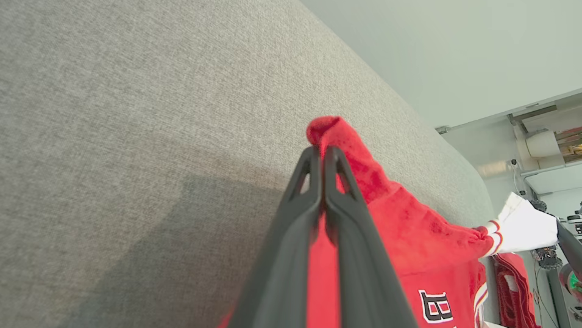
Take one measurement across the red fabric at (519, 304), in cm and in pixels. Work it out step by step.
True size ≈ 4.6 cm
Endpoints: (500, 310), (533, 301)
Size in pixels = √((533 − 500)² + (310 − 301)²) = 34 px
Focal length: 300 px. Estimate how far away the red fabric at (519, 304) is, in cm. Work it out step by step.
Depth = focal length × true size ÷ size in pixels = 300 × 4.6 ÷ 34 = 40.6 cm
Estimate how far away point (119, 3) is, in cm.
15.0
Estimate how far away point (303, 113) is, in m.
0.23
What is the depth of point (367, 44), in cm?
70.4
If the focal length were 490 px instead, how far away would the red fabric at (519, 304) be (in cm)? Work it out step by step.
Depth = focal length × true size ÷ size in pixels = 490 × 4.6 ÷ 34 = 66.3 cm
